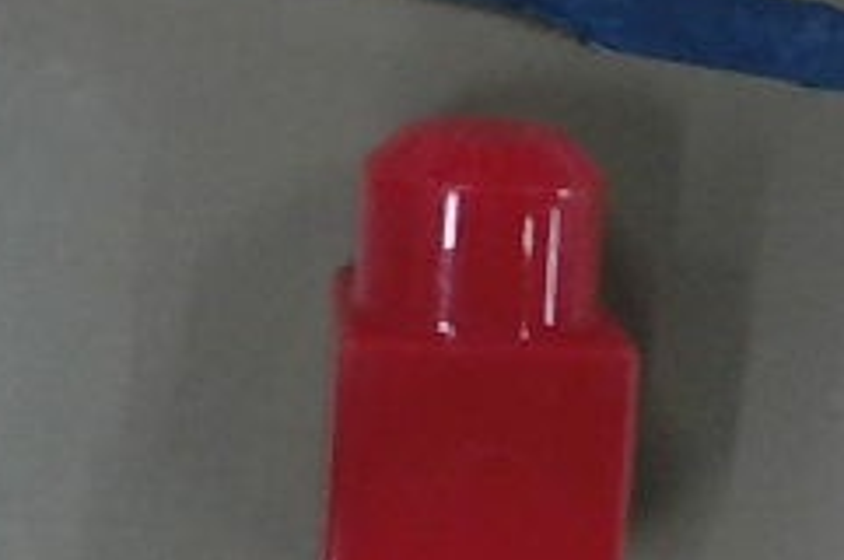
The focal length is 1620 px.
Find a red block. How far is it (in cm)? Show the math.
Position in the image: (488, 379)
Endpoints: (336, 397), (630, 410)
Span in the image = sqrt((630 - 336)**2 + (410 - 397)**2) = 294 px
Physical span ~ 3.0 cm
Depth = focal length * physical span / span in the image = 1620 * 3.0 / 294 = 16.5 cm
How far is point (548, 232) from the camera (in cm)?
16.9
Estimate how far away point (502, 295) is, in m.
0.169
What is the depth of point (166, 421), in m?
0.197
